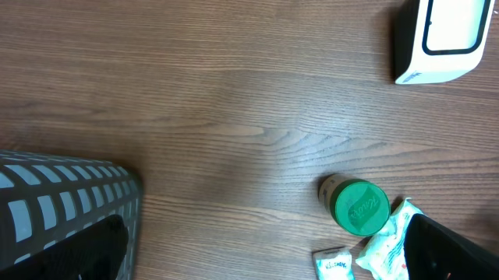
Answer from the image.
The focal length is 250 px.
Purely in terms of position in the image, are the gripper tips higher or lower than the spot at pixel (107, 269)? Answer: The gripper tips are higher in the image.
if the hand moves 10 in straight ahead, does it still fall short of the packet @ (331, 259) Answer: No.
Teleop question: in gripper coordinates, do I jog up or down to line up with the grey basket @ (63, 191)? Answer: In gripper coordinates, the vertical direction toward the grey basket @ (63, 191) is down.
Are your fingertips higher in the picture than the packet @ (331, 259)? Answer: Yes.
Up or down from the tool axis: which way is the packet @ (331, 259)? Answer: In the end effector's frame, pointing straight at the packet @ (331, 259) requires the gripper to move down.
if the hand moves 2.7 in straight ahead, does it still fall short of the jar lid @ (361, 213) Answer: Yes.
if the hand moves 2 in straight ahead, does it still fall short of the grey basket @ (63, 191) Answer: Yes.
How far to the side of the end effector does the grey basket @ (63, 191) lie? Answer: Roughly 14.9 cm left for the grey basket @ (63, 191).
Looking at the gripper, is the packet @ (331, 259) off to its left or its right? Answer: For the packet @ (331, 259), it's right.
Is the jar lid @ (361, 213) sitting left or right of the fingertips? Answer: I'd say right.
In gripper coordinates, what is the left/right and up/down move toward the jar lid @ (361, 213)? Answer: Aligning the claw with the jar lid @ (361, 213) in the gripper frame takes 13.1 cm right and 13.5 cm down.
